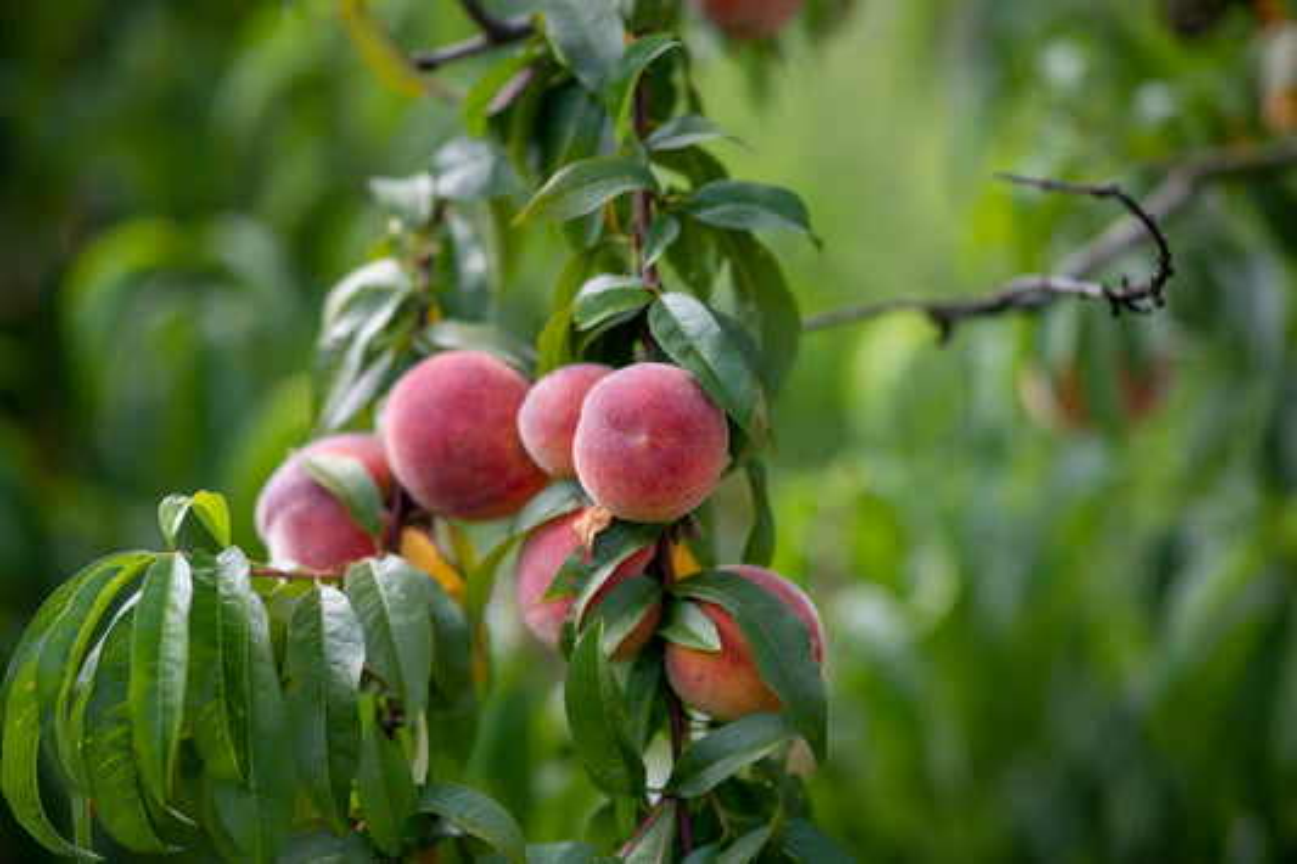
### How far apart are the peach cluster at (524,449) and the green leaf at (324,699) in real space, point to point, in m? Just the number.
0.172

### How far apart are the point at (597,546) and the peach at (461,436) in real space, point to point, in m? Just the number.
0.095

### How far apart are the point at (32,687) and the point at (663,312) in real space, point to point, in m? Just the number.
0.272

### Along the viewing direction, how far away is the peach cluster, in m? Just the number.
0.836

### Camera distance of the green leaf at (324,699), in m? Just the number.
0.705

